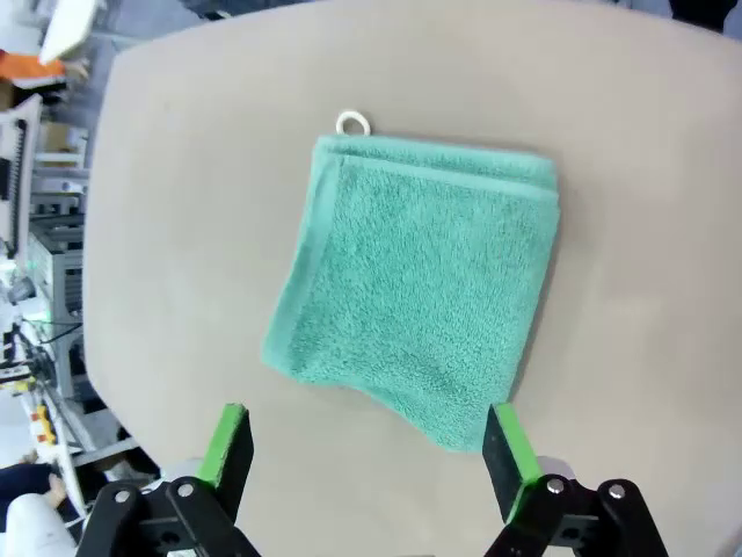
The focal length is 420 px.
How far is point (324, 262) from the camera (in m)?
0.294
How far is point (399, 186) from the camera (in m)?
0.270
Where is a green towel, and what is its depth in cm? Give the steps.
Pixel: (419, 286)
Endpoints: (381, 402), (447, 146)
Apparent size = √((447 - 381)² + (402 - 146)²) = 264 px
Real size ≈ 17.7 cm
Distance from the camera = focal length × real size / apparent size = 420 × 17.7 / 264 = 28.2 cm
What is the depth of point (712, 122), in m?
0.166
